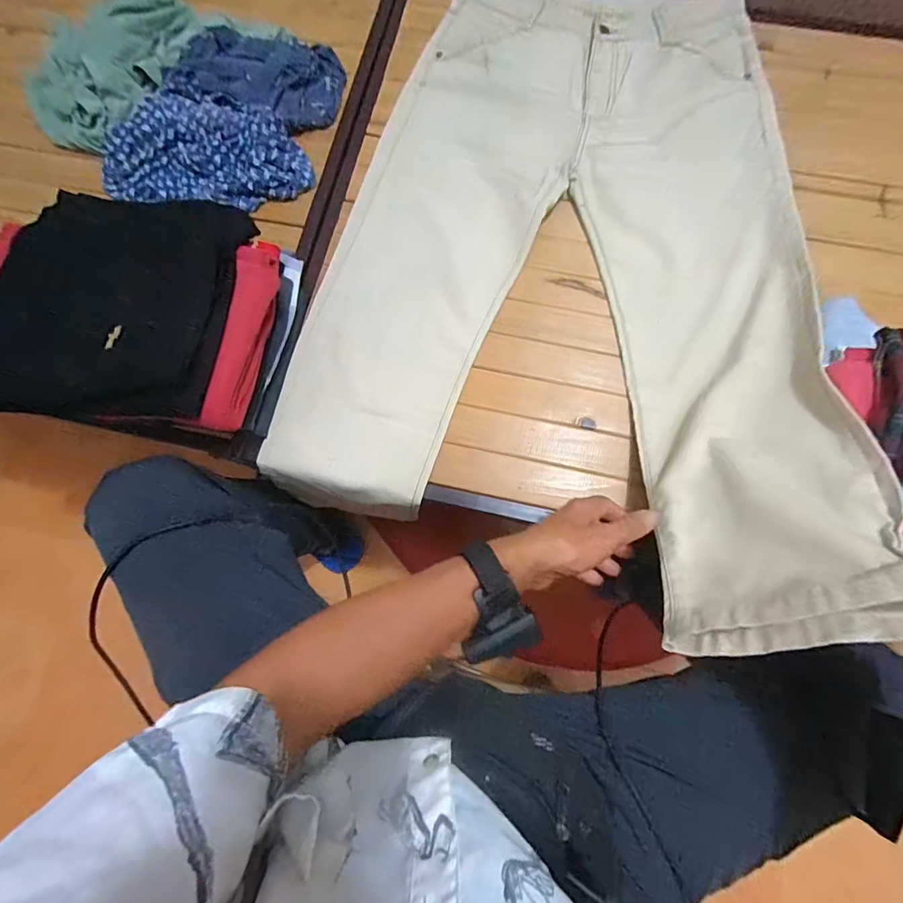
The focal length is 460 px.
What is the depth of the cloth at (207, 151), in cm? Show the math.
Edges: (104, 148), (313, 167)
Actual size ≈ 28.4 cm
Size in pixels = √((313 - 104)² + (167 - 148)²) = 210 px
Depth = focal length × actual size / size in pixels = 460 × 28.4 / 210 = 62.2 cm
